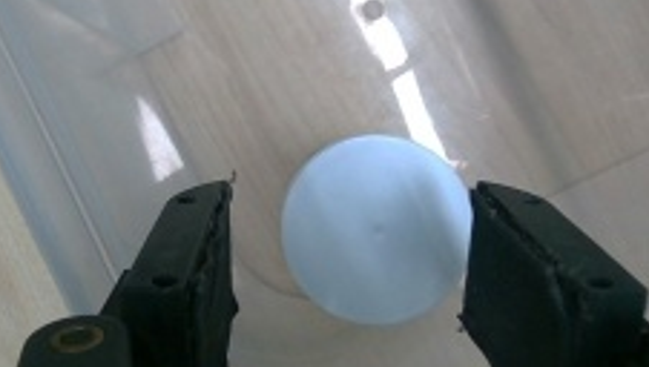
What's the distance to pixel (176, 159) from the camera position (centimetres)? 18.4 cm
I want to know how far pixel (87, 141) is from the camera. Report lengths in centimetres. 18.3 cm
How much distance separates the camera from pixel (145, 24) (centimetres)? 18.1 cm
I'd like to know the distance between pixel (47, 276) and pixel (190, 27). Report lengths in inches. 3.4 in
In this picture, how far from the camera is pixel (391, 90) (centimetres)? 18.5 cm
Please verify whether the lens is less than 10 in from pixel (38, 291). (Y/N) Y
